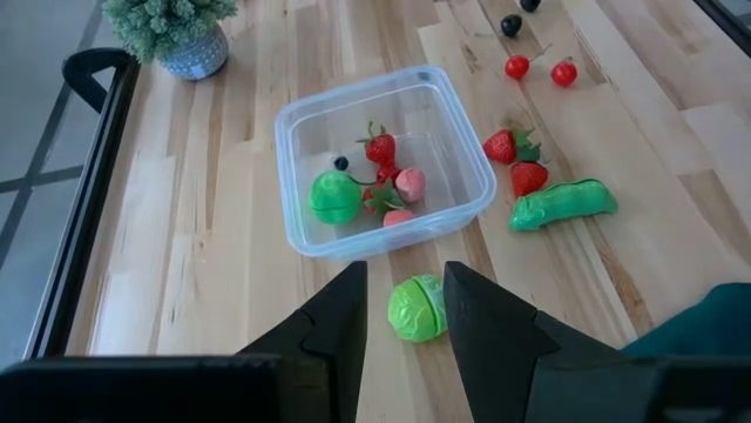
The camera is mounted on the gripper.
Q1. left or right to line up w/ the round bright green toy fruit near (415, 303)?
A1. right

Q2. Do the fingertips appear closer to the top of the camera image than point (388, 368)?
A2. yes

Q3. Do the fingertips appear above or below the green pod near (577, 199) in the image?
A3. below

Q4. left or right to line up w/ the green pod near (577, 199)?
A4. right

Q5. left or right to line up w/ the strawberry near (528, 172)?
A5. right

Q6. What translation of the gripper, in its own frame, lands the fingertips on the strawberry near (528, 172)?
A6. right 124 mm; down 24 mm; forward 239 mm

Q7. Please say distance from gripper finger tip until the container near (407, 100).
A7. 320 mm

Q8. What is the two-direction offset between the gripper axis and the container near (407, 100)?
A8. right 19 mm; up 33 mm

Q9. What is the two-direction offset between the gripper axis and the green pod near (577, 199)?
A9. right 158 mm; down 41 mm

